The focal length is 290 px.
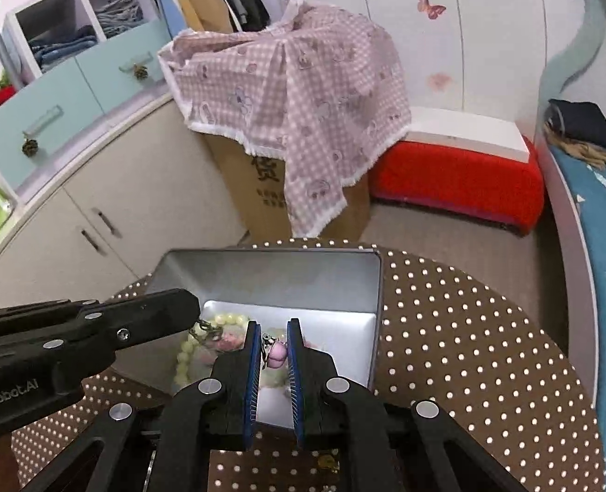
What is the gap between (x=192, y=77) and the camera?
723 millimetres

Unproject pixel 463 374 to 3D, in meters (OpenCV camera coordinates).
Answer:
(0.106, 0.080, 0.150)

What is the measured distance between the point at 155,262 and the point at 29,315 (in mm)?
869

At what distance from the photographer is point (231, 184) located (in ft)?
3.548

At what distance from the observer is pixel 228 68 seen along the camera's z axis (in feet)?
2.128

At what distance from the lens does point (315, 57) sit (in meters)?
0.626

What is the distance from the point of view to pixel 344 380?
8.0 centimetres

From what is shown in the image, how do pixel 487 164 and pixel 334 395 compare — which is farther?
pixel 487 164

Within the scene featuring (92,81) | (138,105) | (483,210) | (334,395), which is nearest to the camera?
(334,395)

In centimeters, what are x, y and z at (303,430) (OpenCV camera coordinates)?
(0.1, 4.8, 6.4)

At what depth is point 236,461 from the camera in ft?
0.457

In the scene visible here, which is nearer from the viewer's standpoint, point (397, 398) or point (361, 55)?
point (397, 398)

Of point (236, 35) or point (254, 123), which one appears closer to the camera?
point (254, 123)

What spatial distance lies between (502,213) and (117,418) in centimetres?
131.6

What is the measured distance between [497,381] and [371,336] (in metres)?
0.096

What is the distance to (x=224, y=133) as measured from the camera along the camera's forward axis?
813 millimetres

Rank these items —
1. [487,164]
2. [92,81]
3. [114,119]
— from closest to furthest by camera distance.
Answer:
[92,81] → [114,119] → [487,164]

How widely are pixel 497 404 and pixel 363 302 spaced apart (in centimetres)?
11.7

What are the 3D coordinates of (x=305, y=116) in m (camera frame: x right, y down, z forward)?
(0.013, -0.313, 0.645)

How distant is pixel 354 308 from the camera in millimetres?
192

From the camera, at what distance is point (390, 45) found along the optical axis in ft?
3.020

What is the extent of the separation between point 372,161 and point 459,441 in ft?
3.272

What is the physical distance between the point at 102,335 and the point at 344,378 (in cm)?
8.4
